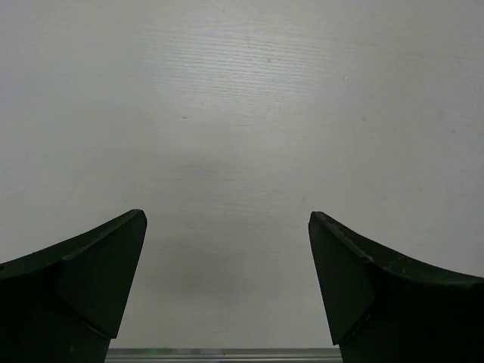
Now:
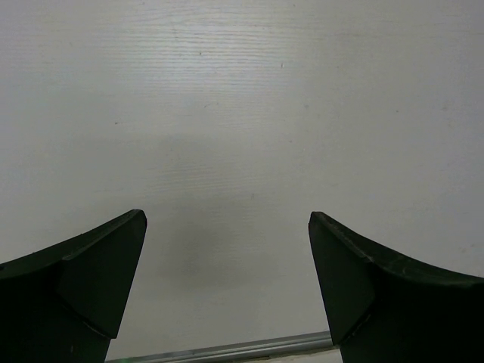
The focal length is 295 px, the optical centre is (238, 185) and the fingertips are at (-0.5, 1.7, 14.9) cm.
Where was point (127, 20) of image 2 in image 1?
[206, 25]
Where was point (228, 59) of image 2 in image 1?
[294, 68]
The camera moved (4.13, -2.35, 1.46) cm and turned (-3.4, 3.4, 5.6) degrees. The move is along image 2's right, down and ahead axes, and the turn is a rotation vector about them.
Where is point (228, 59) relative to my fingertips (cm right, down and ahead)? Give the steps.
In image 1: (294, 68)
Lens distortion: small
Corrected for the turn = (294, 68) rotated by (3.4, -3.4, -5.6) degrees = (265, 44)
Parallax in x = 265 - 228 = 37 px
Pixels from centre = 265 - 238 = 27 px
Depth = (focal length × move right - pixels from centre × move ahead) / parallax = (295 × 4.13 - 27 × 1.46) / 37 = (1218.35 - 39.42) / 37 = 1178.93 / 37 = 31.9 cm
Right of the camera ≈ -1.2 cm
Down from the camera ≈ -13.8 cm
From the fingertips = (right, down, depth) - fingertips = (-1.2, -13.8, 31.9) - (-0.5, 1.7, 14.9) = (-0.7, -15.5, 17.0) cm
Between the fingers? no
